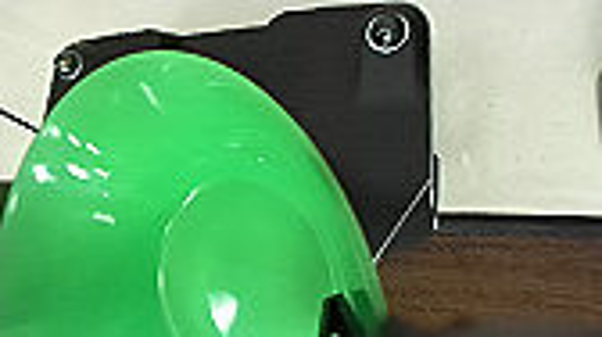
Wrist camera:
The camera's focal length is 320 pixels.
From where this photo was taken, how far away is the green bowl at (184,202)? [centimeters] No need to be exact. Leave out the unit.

19

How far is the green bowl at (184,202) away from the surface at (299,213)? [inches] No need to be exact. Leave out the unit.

3

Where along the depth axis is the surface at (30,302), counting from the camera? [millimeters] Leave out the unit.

169

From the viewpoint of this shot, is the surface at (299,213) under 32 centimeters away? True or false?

true

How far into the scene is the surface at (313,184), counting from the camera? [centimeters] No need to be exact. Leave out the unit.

13

